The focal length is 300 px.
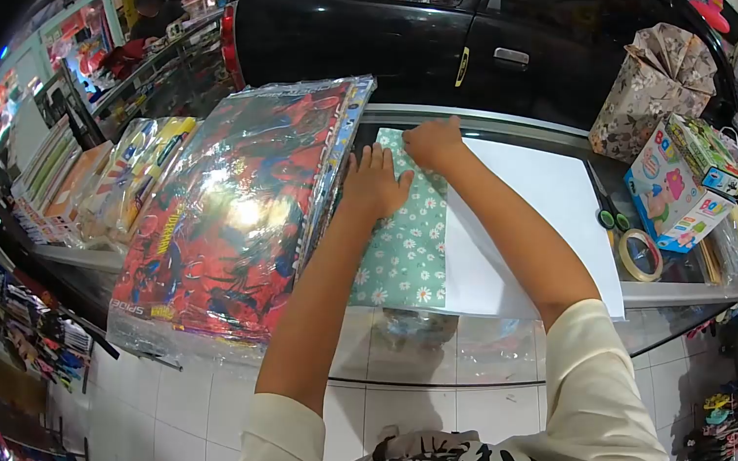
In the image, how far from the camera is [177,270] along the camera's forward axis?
336 millimetres

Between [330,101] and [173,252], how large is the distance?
1.194 ft

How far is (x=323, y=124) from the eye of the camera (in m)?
0.468

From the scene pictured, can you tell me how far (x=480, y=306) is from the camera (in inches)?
12.08

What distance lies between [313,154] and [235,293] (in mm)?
222

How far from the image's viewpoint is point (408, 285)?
0.310 metres

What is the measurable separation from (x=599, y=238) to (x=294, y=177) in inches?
17.84

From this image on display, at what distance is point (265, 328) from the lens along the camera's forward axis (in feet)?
0.939

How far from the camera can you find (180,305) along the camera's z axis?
30.5 centimetres

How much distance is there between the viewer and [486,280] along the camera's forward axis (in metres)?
0.325

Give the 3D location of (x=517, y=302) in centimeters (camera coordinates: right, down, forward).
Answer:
(17.2, 8.2, 31.2)

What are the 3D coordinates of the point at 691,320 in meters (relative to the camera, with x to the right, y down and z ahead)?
(0.799, 0.203, 0.393)

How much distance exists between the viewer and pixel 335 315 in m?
0.276

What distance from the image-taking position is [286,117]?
19.85 inches

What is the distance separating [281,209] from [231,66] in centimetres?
94.9

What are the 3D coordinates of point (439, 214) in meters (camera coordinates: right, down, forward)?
(0.091, -0.022, 0.387)

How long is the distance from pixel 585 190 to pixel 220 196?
57.2cm
